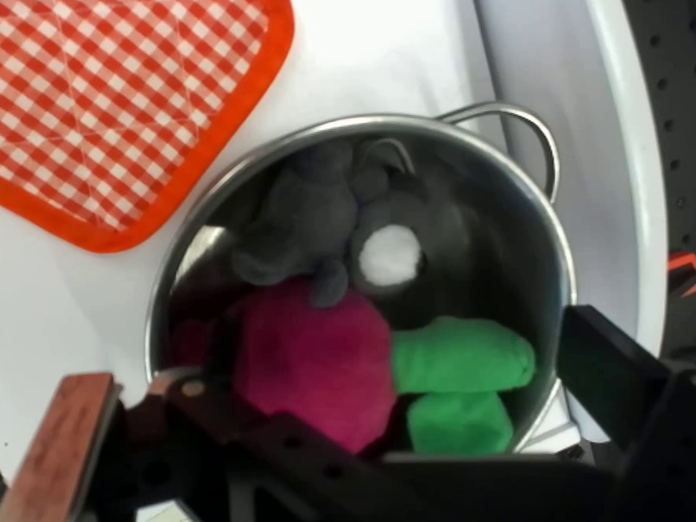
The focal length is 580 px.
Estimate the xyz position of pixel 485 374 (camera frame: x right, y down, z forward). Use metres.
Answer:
(0.041, 0.034, 0.177)

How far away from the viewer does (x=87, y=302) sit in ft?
0.638

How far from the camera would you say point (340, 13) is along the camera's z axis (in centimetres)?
19.3

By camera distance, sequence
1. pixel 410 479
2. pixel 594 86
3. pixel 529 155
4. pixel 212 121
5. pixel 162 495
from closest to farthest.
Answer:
pixel 410 479
pixel 162 495
pixel 594 86
pixel 212 121
pixel 529 155

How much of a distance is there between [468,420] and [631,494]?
98 millimetres

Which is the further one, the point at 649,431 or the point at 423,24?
the point at 423,24

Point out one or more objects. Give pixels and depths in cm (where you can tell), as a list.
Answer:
- plush toy (310, 354)
- white snout (388, 255): 18.1 cm
- red checked pot holder (74, 103): 17.7 cm

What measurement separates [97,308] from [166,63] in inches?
3.41

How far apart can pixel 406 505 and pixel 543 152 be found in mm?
151

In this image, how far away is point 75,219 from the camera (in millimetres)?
185

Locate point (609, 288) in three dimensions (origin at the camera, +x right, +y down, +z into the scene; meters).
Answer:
(0.086, 0.009, 0.198)

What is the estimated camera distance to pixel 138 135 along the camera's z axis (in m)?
0.184

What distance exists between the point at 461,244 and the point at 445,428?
0.062 metres

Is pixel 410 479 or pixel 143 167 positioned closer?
pixel 410 479

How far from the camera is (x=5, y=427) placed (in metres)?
0.197

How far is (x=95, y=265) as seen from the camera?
0.192m

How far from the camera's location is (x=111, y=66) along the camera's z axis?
0.581 ft

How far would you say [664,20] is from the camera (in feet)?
1.165
